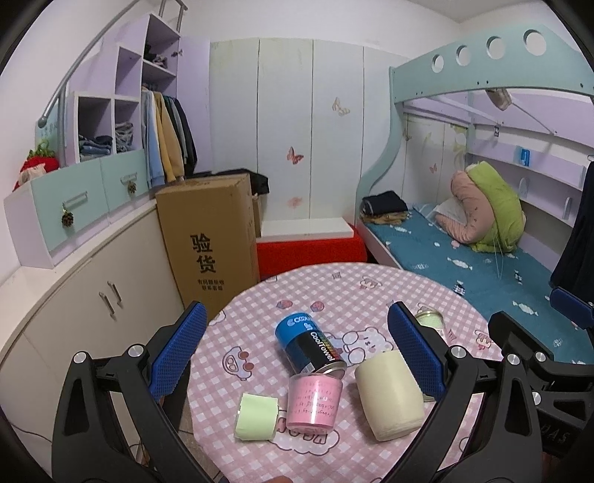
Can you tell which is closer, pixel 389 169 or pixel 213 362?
pixel 213 362

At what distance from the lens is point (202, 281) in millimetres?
1140

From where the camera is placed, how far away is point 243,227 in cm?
105.1

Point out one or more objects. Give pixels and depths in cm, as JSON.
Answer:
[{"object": "blue-black can", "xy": [310, 344], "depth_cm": 27.7}, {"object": "small green roll", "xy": [256, 416], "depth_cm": 18.8}, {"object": "pink can", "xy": [314, 399], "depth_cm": 20.8}, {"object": "cardboard box", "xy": [210, 238], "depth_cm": 103.8}]

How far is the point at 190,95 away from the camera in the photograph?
1.248m

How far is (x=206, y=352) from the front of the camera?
0.328 m

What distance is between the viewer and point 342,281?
1.691 feet

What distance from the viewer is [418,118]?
1503 mm

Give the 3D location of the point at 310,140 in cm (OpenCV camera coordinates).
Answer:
(9.3, -71.7, 155.9)

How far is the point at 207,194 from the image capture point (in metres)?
0.938

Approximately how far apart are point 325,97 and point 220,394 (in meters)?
1.745

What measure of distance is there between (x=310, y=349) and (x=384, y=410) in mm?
126

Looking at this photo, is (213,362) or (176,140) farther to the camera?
(176,140)

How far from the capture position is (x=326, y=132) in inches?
60.68

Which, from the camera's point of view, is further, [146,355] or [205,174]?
[205,174]

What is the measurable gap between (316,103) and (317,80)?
188 millimetres

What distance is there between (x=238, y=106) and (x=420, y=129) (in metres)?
1.458

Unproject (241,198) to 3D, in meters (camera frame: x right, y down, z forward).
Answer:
(-0.259, -0.186, 1.032)
